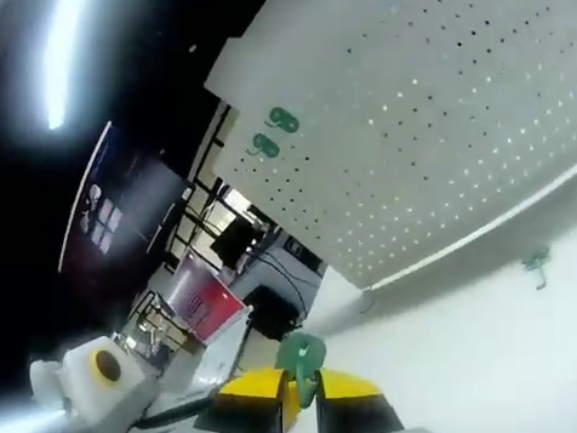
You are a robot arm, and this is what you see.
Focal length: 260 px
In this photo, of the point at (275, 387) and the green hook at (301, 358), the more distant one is the green hook at (301, 358).
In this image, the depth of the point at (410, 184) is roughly 31.7 centimeters.
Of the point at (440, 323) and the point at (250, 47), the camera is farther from the point at (250, 47).
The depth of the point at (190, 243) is 551.6 centimeters.
